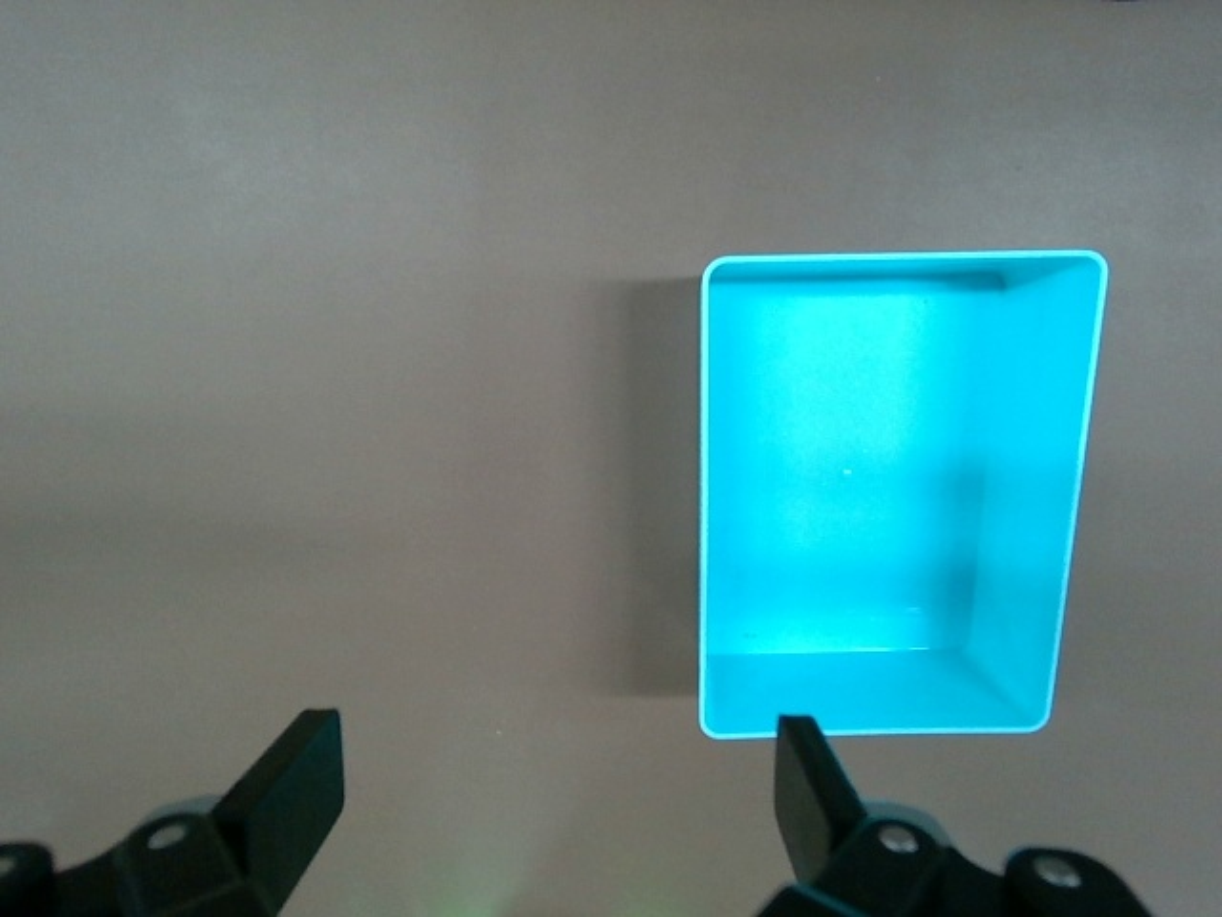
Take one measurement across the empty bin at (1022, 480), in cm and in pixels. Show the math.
Real span: about 25.2 cm
Opposite edges: (699, 494), (1079, 494)
Span in pixels = 1079 - 699 = 380 px
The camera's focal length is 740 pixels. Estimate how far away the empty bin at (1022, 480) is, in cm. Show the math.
Depth = focal length * real span / span in pixels = 740 * 25.2 / 380 = 49.1 cm
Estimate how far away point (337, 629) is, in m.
0.598
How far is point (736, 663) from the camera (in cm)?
58.7
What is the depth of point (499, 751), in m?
0.622
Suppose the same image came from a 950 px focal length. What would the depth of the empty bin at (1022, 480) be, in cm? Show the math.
Depth = focal length * real span / span in pixels = 950 * 25.2 / 380 = 63.0 cm
